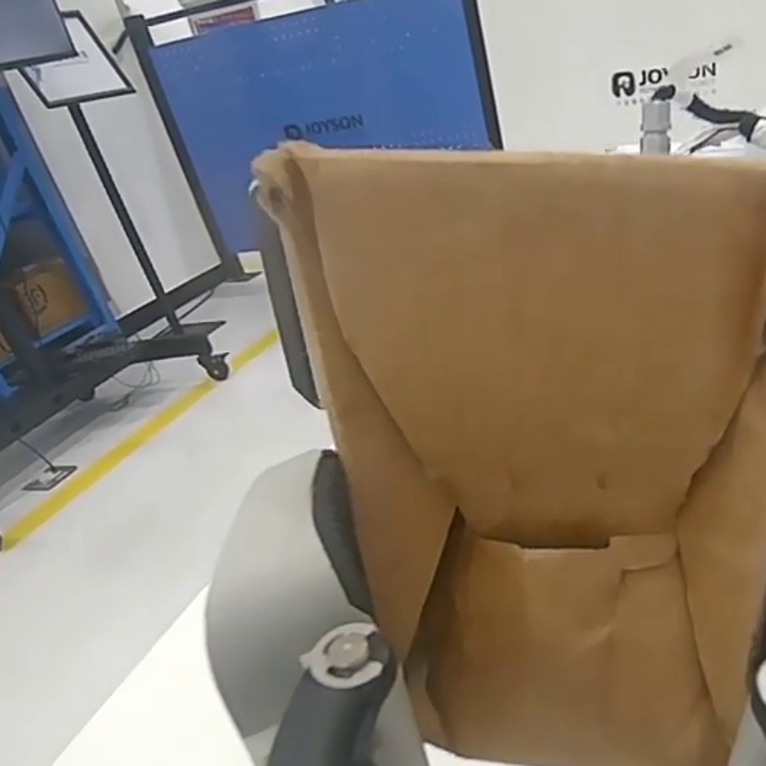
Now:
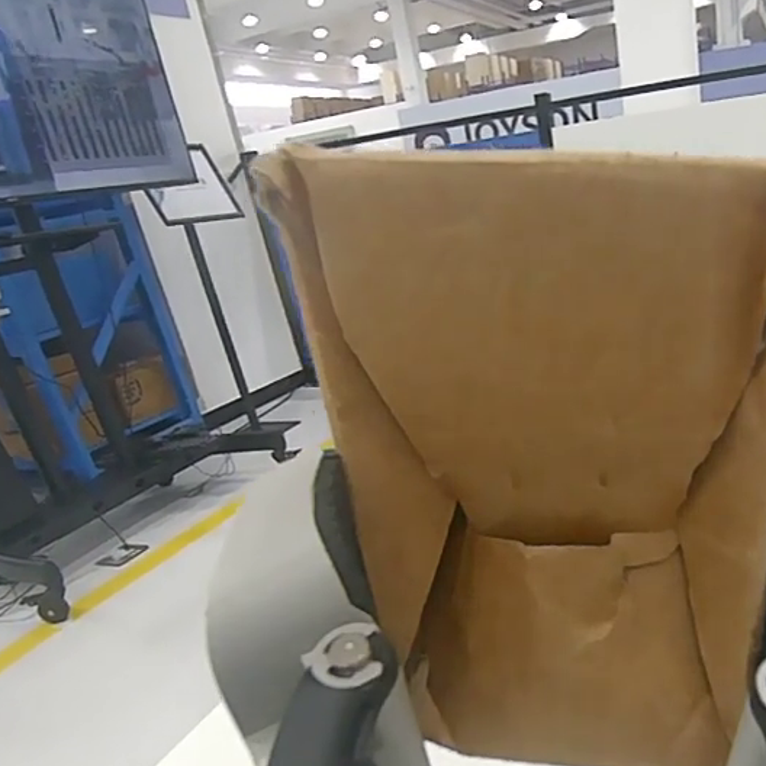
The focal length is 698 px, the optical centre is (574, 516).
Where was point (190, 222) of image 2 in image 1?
[75, 102]
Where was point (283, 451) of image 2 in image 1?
[210, 357]
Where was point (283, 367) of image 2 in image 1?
[200, 262]
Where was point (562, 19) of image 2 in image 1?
out of view
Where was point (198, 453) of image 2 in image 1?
[117, 363]
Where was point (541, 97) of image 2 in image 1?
out of view
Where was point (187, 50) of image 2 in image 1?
out of view
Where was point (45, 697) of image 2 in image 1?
out of view
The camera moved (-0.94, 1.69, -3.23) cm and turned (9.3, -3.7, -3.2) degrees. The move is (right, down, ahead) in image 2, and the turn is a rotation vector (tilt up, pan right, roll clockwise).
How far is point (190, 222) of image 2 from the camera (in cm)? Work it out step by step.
Same point in image 1: (75, 102)
Lens distortion: too large to triangulate
Depth by eye ≈ 258.4 cm
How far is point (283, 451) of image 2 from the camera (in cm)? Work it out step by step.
Same point in image 1: (210, 357)
Lens distortion: small
With the camera's turn undone = (210, 357) rotated by (-9.3, 3.7, 3.2) degrees = (279, 458)
Shift in y = 458 − 451 = 7 px, too small to triangulate
Depth by eye ≈ 259.0 cm
